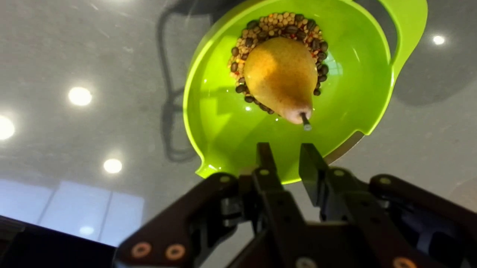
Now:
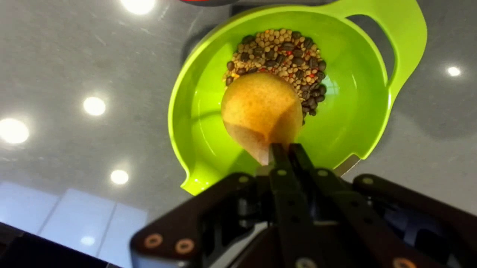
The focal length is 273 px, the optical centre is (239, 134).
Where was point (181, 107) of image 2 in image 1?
[193, 96]
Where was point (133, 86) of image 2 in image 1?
[139, 78]
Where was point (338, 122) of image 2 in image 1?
[341, 100]
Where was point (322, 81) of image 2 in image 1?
[324, 61]
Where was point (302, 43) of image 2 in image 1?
[305, 25]
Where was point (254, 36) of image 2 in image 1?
[258, 21]
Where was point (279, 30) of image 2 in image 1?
[283, 14]
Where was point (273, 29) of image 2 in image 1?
[276, 13]
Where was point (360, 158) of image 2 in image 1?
[365, 134]
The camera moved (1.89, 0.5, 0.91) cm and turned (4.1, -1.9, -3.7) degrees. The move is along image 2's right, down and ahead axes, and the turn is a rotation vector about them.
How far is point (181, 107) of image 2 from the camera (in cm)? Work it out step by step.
Match in image 1: (193, 96)
Lens distortion: small
With the camera's turn undone = (193, 96) rotated by (-4.1, 1.9, 3.7) degrees = (204, 113)
Disparity in x = 204 − 181 = 23 px
Pixels from centre = 204 − 239 = -35 px
Depth = (focal length × move right − pixels from centre × move ahead) ÷ disparity = (273 × 1.89 − (-35) × 0.91) ÷ 23 = (515.97 − (-31.85)) ÷ 23 = 547.82 ÷ 23 = 23.8 cm
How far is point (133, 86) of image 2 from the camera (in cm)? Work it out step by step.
Match in image 1: (139, 78)
Lens distortion: small
With the camera's turn undone = (139, 78) rotated by (-4.1, 1.9, 3.7) degrees = (153, 93)
Disparity in x = 153 − 133 = 20 px
Pixels from centre = 153 − 239 = -86 px
Depth = (focal length × move right − pixels from centre × move ahead) ÷ disparity = (273 × 1.89 − (-86) × 0.91) ÷ 20 = (515.97 − (-78.26)) ÷ 20 = 594.23 ÷ 20 = 29.7 cm
